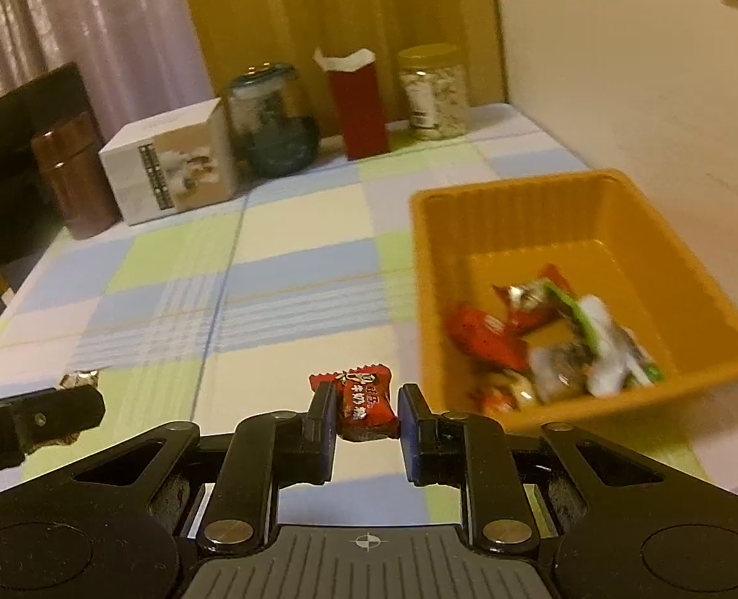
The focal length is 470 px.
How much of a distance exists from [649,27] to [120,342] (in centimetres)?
61.5

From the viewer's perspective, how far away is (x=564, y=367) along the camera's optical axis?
29.6 centimetres

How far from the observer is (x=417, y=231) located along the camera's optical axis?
1.252ft

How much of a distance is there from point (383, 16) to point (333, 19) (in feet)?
0.267

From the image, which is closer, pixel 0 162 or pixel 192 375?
pixel 192 375

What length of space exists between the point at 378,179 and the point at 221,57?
0.350 metres

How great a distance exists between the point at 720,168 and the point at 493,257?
0.231m

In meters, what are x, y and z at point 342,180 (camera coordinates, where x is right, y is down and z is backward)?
(-0.037, -0.163, -0.641)

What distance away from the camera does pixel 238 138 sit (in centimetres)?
68.8

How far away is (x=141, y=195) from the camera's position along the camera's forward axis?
0.649 metres

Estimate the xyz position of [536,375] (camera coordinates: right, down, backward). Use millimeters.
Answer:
(112, 51, -304)

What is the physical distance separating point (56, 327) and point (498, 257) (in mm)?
519

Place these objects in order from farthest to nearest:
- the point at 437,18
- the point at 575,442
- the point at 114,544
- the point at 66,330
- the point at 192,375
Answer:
the point at 437,18
the point at 66,330
the point at 192,375
the point at 575,442
the point at 114,544

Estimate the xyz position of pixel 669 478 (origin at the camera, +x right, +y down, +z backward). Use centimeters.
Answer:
(5.0, 3.0, -6.4)

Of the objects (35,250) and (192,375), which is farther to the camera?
(35,250)

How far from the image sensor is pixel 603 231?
1.367 feet

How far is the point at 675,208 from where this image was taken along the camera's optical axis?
0.387m

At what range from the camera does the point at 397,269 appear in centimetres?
46.0

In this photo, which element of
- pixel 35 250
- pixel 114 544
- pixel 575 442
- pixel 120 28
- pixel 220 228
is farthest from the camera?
pixel 120 28

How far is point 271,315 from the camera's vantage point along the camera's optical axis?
44.4cm

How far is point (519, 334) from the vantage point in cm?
34.9

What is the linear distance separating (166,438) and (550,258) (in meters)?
0.403

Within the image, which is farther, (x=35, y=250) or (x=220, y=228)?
(x=35, y=250)
